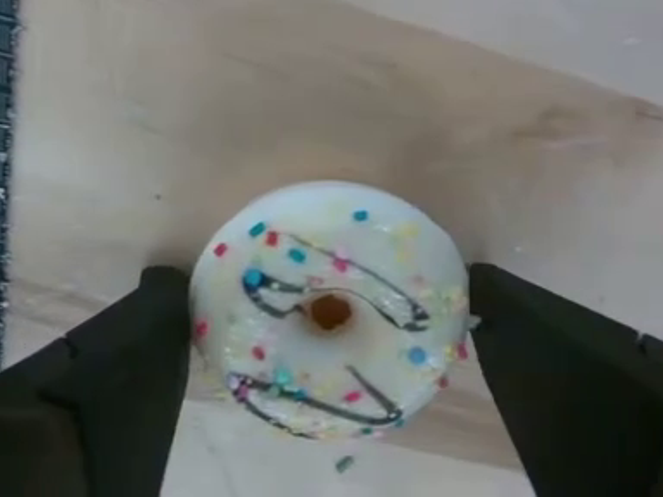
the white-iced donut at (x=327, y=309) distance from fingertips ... 1.7 centimeters
